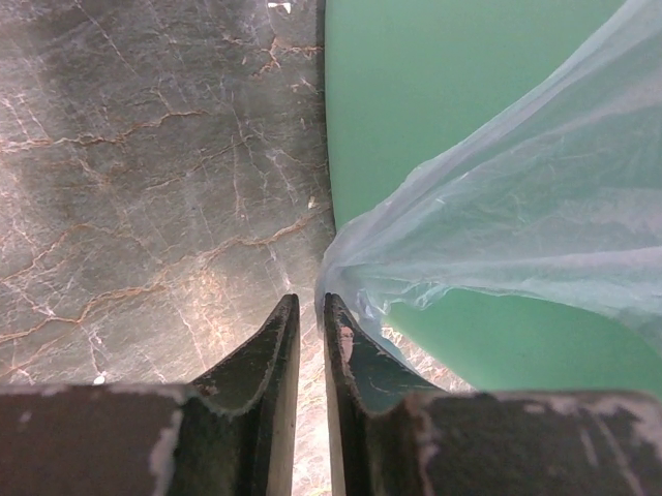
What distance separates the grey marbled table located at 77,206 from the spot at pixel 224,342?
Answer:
3.1 in
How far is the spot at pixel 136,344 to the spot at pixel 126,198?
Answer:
2.2 in
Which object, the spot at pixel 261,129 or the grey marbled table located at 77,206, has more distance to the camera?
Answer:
the spot at pixel 261,129
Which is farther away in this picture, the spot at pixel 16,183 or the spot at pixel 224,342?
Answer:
the spot at pixel 224,342
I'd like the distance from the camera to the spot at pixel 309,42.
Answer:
6.6 in
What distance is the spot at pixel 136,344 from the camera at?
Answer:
6.4 in
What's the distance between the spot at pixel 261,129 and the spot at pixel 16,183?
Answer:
3.2 in
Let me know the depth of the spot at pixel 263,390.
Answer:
2.9 in
